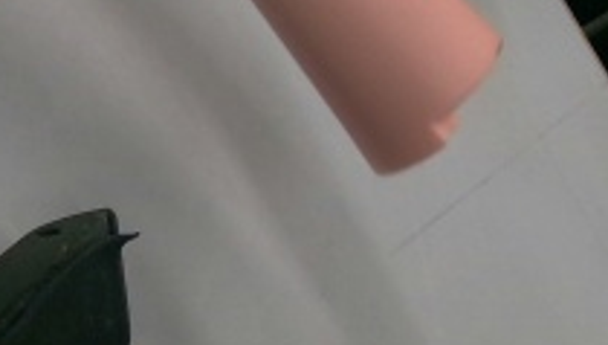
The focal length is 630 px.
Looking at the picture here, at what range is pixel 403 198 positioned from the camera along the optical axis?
0.577ft

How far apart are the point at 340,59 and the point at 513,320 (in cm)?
12.3

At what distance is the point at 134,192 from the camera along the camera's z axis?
0.119m

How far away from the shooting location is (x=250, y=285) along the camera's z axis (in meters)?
0.127

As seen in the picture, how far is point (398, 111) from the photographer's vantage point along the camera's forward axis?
0.096 m

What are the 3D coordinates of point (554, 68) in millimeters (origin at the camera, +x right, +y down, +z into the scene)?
(128, -53, 319)

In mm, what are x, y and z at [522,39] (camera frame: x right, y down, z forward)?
(106, -64, 303)

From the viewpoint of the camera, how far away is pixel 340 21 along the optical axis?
9.5 cm

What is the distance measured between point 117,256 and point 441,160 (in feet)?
0.439

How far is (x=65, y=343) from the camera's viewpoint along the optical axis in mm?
72

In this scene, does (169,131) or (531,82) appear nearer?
(169,131)

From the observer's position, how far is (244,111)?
0.489 ft

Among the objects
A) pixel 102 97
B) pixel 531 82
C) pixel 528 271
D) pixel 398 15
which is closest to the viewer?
pixel 398 15

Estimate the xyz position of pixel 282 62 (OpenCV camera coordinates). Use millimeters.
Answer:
(-5, -28, 167)

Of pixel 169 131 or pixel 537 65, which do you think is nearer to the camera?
pixel 169 131

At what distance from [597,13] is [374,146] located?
5.281ft

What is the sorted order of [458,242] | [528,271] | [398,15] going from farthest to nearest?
[528,271] > [458,242] > [398,15]

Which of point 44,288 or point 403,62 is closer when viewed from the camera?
point 44,288

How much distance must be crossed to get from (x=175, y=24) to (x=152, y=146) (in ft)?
0.113

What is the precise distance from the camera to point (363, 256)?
15.4 centimetres

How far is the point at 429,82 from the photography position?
0.307ft

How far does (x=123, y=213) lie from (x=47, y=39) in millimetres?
36

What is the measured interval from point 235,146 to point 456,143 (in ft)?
0.315
